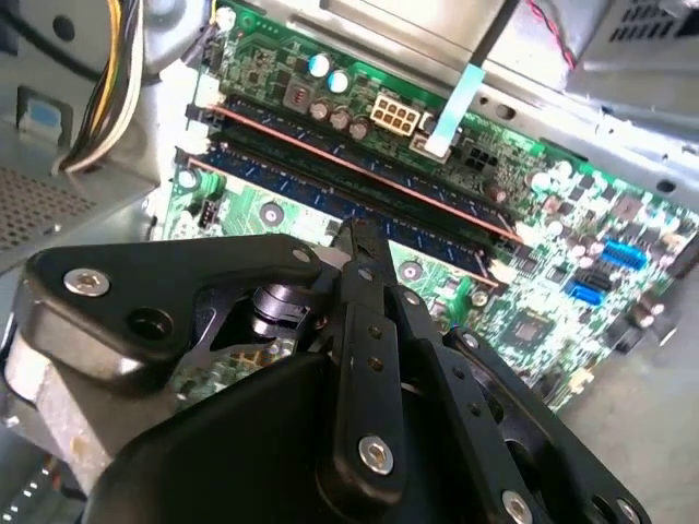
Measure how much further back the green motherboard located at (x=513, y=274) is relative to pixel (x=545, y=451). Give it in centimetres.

10.7 centimeters.

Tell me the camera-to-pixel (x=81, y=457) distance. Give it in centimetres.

6.1 centimeters.

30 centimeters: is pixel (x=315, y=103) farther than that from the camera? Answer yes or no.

No.

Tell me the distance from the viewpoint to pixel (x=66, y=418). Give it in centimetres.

6.3 centimeters.

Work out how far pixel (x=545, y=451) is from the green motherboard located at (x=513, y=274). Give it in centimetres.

11.7 centimeters.

